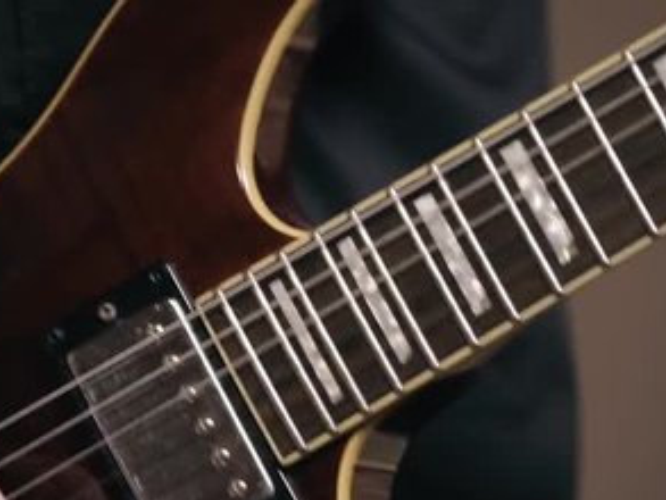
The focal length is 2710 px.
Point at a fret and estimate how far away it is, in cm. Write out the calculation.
Location: (262, 378)
Edge pixels: (217, 292), (296, 451)
Size in the image = √((296 - 217)² + (451 - 292)²) = 178 px
Physical size ≈ 5.2 cm
Distance = focal length · physical size / size in the image = 2710 · 5.2 / 178 = 79.2 cm
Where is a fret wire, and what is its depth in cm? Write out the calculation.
Location: (262, 373)
Edge pixels: (219, 289), (303, 451)
Size in the image = √((303 - 219)² + (451 - 289)²) = 182 px
Physical size ≈ 5.3 cm
Distance = focal length · physical size / size in the image = 2710 · 5.3 / 182 = 78.9 cm
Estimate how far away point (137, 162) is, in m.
0.804
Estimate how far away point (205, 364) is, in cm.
79.5
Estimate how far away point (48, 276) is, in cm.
81.2
